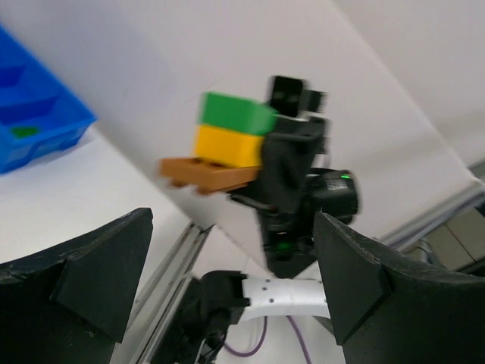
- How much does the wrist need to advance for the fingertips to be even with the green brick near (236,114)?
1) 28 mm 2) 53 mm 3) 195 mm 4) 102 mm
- 2
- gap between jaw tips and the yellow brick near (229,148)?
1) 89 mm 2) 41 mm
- 2
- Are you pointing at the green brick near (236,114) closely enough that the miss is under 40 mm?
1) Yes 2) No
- 1
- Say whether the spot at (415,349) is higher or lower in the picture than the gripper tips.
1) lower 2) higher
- 1
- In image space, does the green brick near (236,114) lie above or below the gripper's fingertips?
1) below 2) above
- 2
